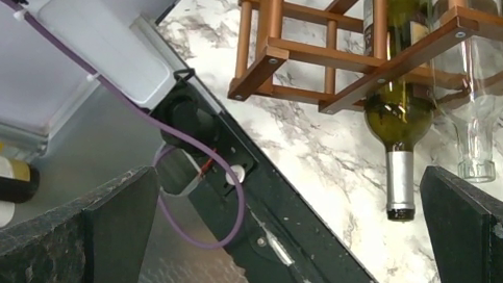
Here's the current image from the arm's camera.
Would the green wine bottle at column 400, row 106 be in the half of this photo touching the neighbouring image if the neighbour went on the right? -> yes
Reading the photo left to right like a line of English text, do you come to the green wine bottle at column 400, row 106 after or before the photo's centre? -> after
